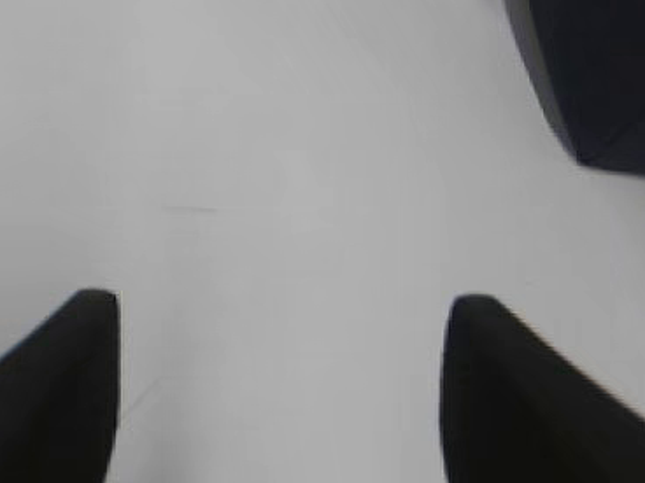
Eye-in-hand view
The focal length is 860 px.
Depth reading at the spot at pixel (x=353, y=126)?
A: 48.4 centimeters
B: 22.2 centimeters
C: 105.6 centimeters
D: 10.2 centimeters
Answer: A
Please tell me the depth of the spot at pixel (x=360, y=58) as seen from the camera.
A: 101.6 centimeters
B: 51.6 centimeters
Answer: B
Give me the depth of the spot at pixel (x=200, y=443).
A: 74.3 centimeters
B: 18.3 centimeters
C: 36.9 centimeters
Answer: C
